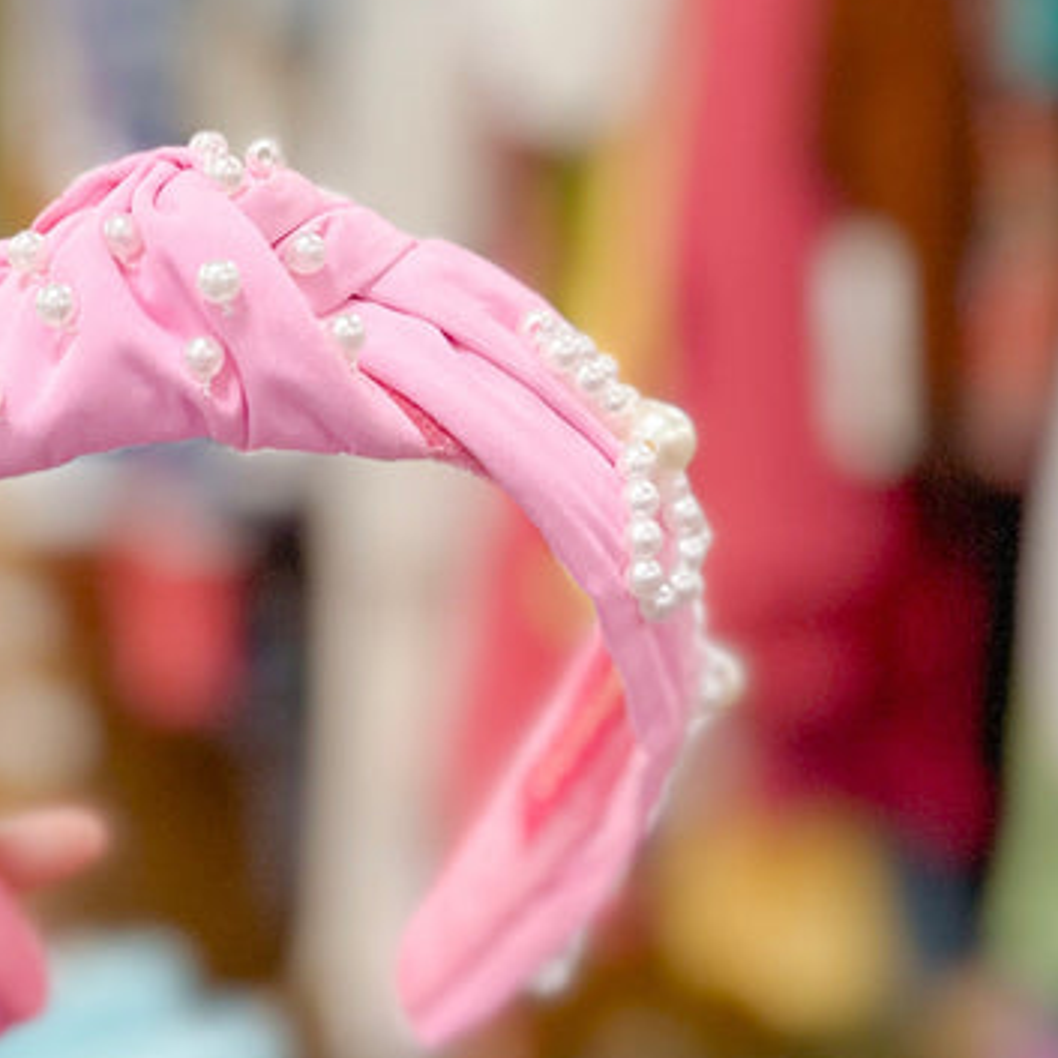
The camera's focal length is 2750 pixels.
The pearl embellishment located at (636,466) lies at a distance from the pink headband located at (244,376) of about 5.8 cm.
